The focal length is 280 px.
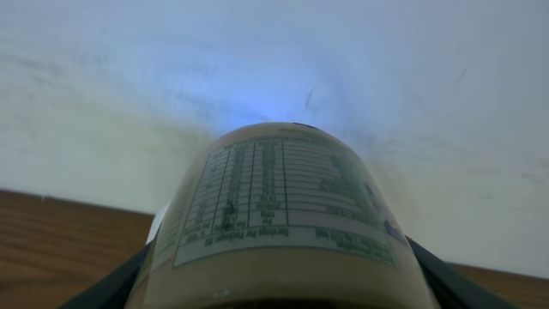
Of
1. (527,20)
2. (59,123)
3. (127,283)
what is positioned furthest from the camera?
(59,123)

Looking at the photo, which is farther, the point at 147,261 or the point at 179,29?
the point at 179,29

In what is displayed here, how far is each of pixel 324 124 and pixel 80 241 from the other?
0.753 feet

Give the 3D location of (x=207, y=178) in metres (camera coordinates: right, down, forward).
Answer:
(-0.018, 0.007, 0.078)

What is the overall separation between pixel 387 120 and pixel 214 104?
11.1cm

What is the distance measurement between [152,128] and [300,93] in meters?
0.100

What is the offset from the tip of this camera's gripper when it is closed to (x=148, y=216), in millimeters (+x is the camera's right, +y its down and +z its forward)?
(-119, 27, 174)

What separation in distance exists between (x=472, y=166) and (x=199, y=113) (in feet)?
0.658

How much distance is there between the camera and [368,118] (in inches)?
7.03

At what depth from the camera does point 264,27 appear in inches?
5.54

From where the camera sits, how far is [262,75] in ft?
0.522

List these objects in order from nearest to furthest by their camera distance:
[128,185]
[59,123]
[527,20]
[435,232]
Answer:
[527,20]
[59,123]
[128,185]
[435,232]

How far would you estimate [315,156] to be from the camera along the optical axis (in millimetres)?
79

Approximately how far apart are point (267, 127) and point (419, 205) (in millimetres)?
199

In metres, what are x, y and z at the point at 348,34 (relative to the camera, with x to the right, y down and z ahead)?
(0.040, -0.061, 0.143)

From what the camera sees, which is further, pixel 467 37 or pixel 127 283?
pixel 467 37

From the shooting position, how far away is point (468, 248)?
283 millimetres

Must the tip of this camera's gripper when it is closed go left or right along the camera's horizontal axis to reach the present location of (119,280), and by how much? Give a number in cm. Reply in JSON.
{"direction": "left", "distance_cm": 3.5}

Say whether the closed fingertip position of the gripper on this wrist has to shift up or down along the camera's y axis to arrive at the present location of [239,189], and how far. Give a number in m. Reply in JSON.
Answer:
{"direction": "up", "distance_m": 0.026}

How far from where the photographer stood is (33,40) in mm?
147

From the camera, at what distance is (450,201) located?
0.759ft

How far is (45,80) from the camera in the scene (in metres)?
0.162

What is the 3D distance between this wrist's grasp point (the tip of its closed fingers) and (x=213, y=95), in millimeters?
107

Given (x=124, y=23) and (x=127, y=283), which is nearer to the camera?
(x=127, y=283)

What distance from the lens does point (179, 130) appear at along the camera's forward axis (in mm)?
186

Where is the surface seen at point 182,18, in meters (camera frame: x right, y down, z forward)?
(-0.045, -0.067, 0.138)

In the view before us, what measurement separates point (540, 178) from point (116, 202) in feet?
1.130
